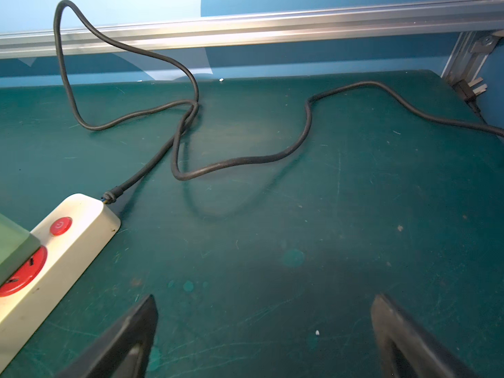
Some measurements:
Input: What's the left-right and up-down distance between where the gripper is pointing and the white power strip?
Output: 0.168 metres left and 0.056 metres down should do it.
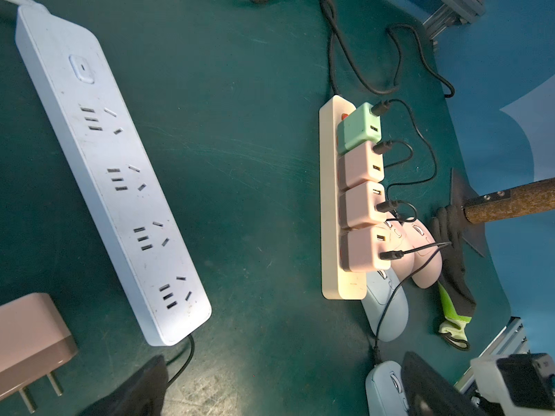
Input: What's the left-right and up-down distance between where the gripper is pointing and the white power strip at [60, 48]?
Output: 0.152 metres left and 0.118 metres up should do it.
